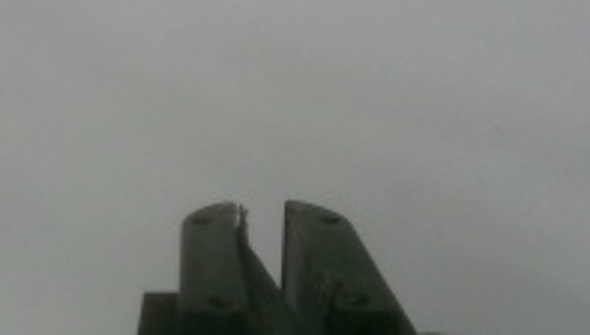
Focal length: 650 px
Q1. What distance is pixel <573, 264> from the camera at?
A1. 19.1 centimetres

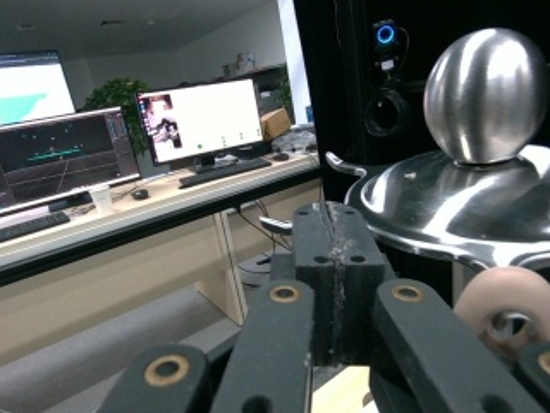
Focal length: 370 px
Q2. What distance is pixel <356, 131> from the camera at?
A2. 140.2 centimetres

